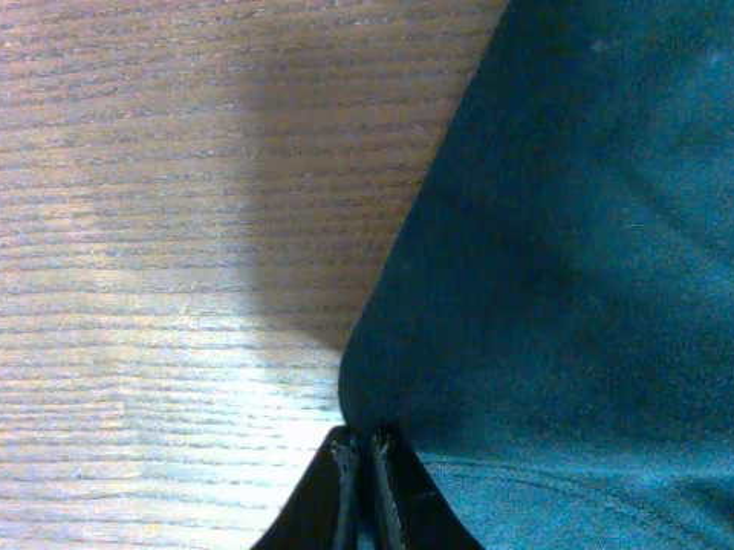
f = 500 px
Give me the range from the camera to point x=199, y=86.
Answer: I'd say 105 mm.
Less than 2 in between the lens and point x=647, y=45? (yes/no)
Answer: no
